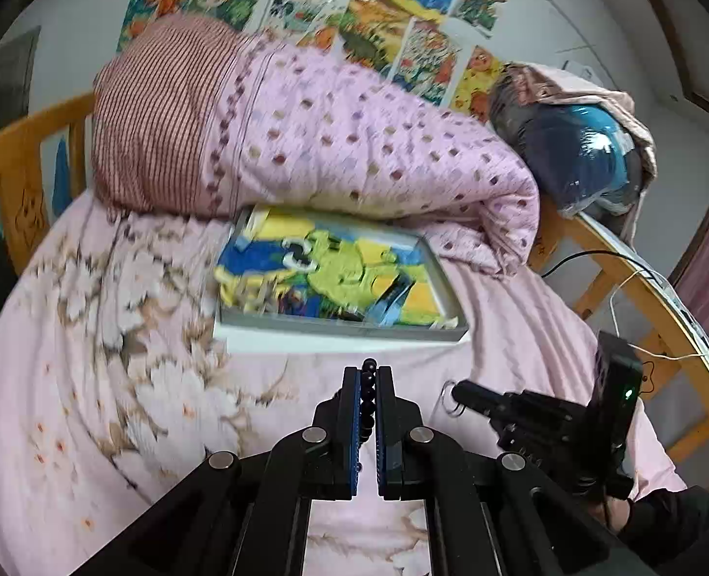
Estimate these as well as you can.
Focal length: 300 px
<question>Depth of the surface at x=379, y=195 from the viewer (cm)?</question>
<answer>approx. 47.9 cm</answer>
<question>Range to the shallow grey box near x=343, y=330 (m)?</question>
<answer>approx. 0.370 m</answer>
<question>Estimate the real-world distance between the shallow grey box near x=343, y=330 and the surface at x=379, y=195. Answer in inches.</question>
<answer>approx. 9.4 in</answer>
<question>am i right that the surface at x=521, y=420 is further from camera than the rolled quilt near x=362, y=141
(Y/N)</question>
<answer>N</answer>
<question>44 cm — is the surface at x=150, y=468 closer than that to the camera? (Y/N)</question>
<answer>Y</answer>
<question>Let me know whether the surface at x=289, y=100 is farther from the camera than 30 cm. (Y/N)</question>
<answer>Y</answer>
